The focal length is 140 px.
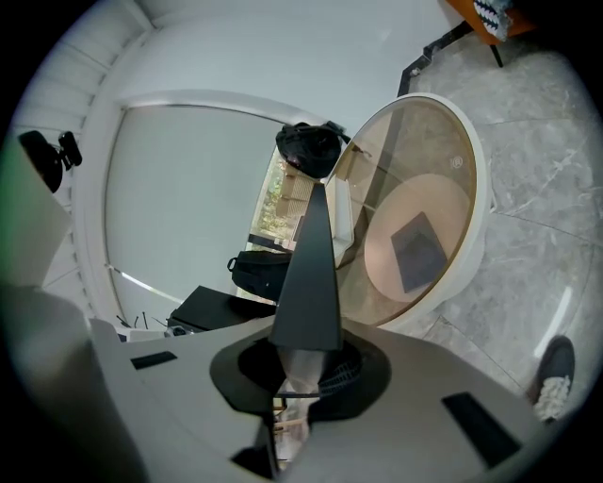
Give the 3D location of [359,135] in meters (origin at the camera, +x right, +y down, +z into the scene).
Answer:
(0.194, -0.381, 0.422)

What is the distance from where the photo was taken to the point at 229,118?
82.8 cm

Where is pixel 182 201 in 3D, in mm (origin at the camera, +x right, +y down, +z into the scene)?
(-999, -334, 934)

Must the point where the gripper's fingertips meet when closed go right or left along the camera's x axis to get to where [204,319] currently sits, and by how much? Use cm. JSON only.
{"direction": "left", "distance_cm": 56.5}

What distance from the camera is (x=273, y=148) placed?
3.106 feet

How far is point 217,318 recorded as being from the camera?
71.3 cm

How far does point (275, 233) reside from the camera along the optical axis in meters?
1.18

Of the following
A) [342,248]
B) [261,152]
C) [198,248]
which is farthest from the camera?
[198,248]

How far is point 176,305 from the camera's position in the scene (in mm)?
1142

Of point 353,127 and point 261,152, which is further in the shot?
point 261,152

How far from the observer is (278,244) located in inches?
44.43

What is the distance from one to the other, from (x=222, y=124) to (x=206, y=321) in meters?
1.37

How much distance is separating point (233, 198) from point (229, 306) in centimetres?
77.7

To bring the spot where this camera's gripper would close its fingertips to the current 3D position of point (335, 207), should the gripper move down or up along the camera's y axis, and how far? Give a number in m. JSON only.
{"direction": "up", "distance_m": 0.136}

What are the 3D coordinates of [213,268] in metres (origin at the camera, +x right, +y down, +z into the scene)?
(-0.792, 0.226, 1.106)

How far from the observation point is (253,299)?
43.39 inches

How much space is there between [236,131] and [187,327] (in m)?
1.34

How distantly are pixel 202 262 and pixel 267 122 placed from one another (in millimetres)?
1265

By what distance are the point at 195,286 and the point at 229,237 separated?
0.62 m

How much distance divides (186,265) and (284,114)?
4.806 feet

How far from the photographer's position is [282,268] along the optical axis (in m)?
0.97

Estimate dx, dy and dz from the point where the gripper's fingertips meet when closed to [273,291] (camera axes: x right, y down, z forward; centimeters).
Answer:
(-20.8, 28.4, 84.2)

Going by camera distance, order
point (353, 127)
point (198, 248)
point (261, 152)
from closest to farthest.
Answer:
point (353, 127), point (261, 152), point (198, 248)

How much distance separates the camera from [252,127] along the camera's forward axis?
2.884 ft

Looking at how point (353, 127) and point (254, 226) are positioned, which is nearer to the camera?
point (353, 127)

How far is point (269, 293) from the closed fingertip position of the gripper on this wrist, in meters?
0.93
